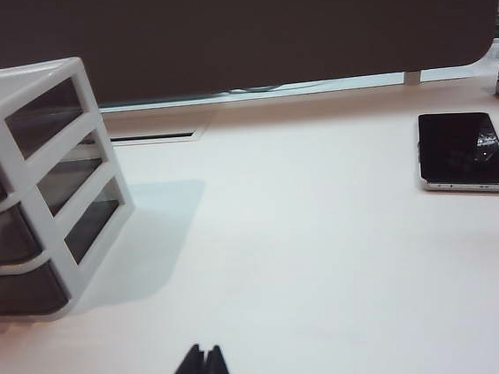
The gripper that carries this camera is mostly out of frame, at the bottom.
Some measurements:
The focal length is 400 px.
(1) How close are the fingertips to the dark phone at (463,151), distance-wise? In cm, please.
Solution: 40.2
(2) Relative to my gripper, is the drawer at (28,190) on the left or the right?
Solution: left
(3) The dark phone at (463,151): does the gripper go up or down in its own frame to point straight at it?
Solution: down
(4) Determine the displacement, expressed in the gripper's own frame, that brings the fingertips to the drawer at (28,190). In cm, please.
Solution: left: 14.3; down: 5.4; forward: 17.6
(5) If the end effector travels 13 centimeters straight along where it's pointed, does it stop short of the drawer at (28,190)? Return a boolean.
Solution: True
